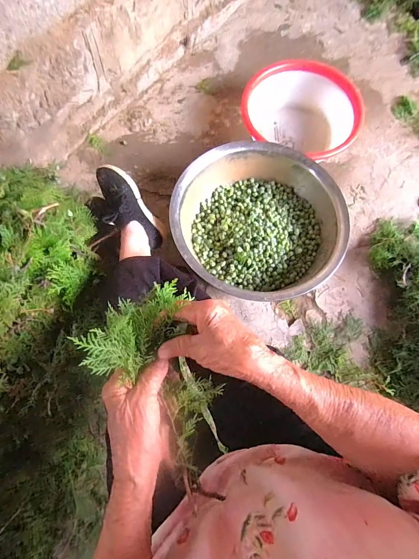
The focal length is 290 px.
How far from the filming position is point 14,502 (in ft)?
1.98

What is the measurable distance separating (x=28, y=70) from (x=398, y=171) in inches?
43.81

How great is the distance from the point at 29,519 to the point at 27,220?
63.8 centimetres

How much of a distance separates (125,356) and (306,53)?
1326 millimetres

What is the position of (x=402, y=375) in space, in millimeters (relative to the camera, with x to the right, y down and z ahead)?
(491, 245, 738)

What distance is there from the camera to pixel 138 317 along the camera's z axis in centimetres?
31.6

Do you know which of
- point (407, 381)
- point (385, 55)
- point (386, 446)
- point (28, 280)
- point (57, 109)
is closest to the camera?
point (386, 446)

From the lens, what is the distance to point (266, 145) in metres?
0.82

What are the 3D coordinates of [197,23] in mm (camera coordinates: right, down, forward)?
(-45, -935, 1058)

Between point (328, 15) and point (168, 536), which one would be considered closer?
point (168, 536)

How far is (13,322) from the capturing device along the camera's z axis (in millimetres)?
609

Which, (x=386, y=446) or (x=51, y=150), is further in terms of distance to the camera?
(x=51, y=150)

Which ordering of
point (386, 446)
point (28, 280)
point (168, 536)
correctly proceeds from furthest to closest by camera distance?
point (28, 280) > point (168, 536) > point (386, 446)

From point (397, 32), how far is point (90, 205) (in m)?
1.34

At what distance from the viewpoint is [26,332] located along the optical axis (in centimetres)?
62.3

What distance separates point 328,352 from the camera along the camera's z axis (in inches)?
30.71

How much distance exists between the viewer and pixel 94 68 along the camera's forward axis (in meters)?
0.85

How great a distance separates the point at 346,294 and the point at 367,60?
3.056ft

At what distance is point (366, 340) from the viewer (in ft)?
2.62

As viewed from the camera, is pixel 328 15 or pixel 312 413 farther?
pixel 328 15

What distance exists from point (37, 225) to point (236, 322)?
21.32 inches

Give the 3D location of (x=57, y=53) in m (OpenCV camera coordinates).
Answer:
(-0.395, -0.587, 0.755)

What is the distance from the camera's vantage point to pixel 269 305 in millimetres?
828
